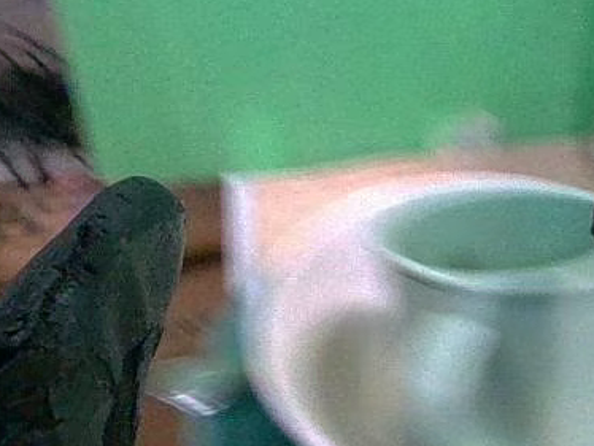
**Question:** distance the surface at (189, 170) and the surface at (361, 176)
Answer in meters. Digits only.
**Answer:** 0.111

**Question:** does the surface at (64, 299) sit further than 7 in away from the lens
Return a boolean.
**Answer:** False

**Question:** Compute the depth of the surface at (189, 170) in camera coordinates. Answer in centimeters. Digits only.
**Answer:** 42.2

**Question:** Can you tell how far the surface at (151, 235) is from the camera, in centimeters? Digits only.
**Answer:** 8.6

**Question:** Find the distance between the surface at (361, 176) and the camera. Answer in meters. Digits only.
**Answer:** 0.406

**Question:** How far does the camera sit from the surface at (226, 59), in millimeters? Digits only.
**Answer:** 378

